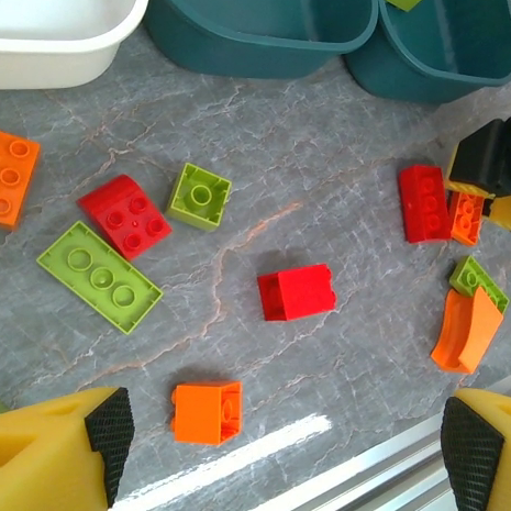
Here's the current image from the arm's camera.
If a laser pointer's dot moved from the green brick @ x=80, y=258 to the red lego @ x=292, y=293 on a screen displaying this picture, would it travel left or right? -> right
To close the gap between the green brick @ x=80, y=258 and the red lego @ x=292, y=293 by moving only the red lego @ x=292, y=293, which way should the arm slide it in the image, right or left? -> left
